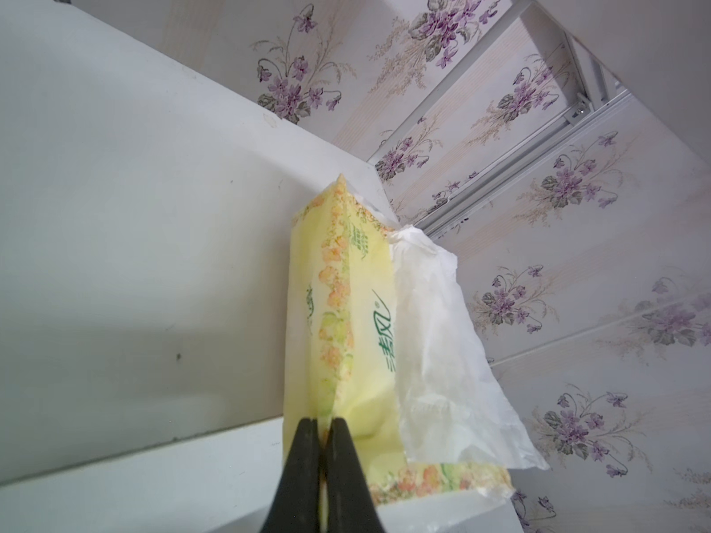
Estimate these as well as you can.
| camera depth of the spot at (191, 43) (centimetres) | 27.8 |
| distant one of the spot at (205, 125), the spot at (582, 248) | spot at (582, 248) |
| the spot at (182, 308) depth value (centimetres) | 10.8 |
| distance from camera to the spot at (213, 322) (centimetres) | 11.4 |
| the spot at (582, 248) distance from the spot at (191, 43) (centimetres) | 63.0 |
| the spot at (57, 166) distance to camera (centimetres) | 9.9 |
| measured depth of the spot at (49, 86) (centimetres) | 11.1 |
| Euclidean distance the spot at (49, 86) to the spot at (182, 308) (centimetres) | 10.4 |
